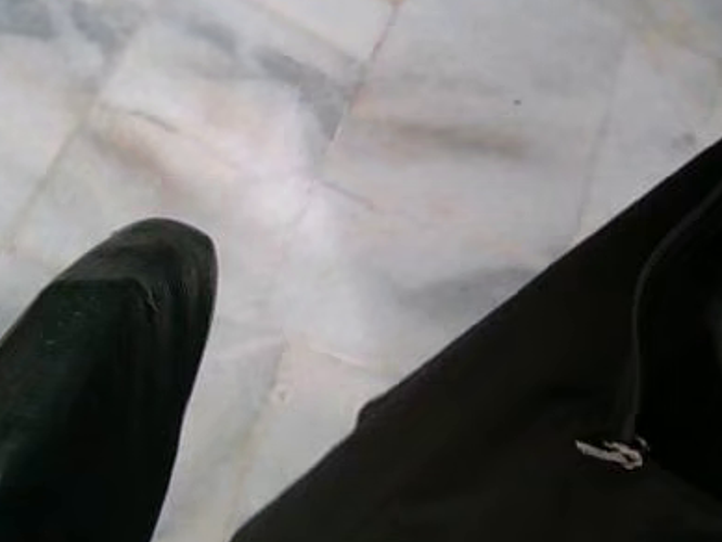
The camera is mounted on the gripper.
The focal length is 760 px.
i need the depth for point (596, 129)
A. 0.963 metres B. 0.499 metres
A.
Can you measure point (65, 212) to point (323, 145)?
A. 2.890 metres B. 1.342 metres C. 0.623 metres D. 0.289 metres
D.
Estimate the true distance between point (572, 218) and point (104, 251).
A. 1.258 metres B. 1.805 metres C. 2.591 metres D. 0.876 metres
D.
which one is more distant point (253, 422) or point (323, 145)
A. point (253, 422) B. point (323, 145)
B.
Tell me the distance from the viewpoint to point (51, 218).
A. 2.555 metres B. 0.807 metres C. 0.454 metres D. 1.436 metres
B.
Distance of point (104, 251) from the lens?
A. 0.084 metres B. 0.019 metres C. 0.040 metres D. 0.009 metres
A.
